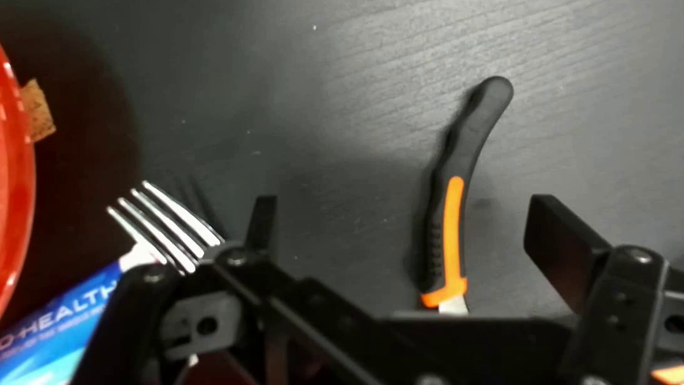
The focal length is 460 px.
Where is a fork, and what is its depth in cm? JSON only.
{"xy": [163, 227], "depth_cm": 18.0}
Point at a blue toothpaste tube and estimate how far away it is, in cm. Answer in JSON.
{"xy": [30, 355], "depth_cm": 16.8}
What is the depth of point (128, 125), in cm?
19.2
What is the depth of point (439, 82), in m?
0.185
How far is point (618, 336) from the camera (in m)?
0.082
